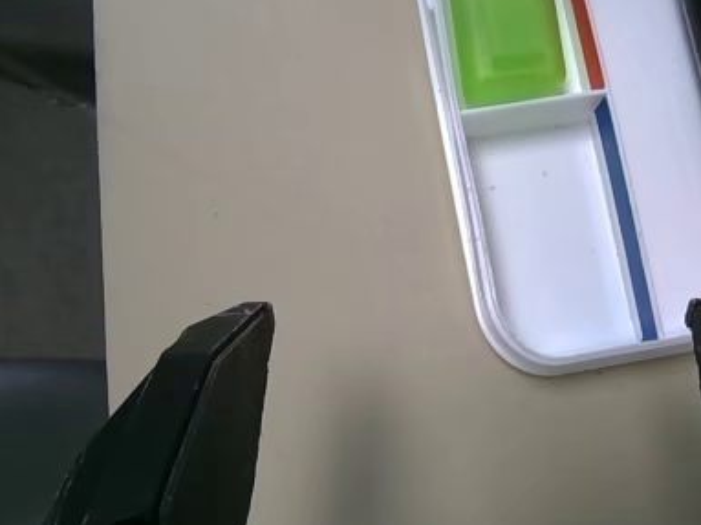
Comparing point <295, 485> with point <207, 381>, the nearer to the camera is point <207, 381>.
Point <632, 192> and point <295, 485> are 0.11 meters apart.
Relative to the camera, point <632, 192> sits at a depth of 0.17 meters.
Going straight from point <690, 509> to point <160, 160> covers 0.15 meters.
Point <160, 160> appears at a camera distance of 0.19 meters.
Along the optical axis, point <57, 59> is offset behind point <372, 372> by 0.22 meters.
